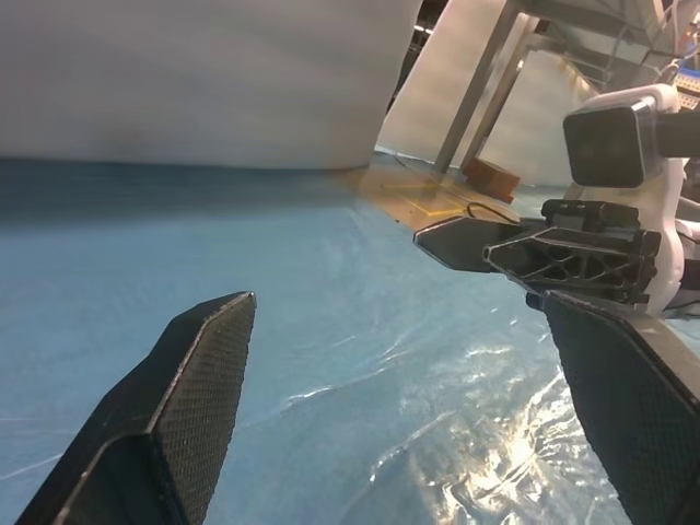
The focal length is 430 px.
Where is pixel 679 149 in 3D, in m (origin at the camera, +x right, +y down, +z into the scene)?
(0.143, -0.052, 0.183)

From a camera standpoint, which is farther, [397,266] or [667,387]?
[397,266]

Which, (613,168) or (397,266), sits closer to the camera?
(613,168)

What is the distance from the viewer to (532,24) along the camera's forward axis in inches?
35.98

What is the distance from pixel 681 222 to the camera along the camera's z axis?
218mm

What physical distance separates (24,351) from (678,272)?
0.370 metres

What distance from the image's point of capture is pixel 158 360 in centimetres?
6.9

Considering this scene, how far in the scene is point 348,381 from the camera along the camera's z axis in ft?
1.076

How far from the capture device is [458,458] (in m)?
0.290

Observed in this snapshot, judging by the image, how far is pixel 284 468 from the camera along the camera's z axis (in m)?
0.246

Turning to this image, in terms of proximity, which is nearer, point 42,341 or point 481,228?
point 481,228

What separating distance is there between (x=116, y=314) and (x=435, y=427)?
254mm

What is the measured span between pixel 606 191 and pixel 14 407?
33.6cm

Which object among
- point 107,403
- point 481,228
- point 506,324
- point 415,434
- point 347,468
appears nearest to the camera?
point 107,403

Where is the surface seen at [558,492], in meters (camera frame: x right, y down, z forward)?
(0.139, 0.153, 0.286)

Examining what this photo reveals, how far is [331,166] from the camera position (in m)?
0.823

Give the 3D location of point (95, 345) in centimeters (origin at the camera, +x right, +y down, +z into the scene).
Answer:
(-17.6, 5.4, 28.8)

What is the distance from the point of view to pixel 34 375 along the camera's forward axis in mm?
254

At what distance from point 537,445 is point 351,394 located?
0.148 metres

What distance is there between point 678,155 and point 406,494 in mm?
227

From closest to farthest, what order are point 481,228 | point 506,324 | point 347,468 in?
point 481,228 → point 347,468 → point 506,324

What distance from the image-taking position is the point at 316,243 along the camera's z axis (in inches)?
20.77

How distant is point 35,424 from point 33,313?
10.4 centimetres
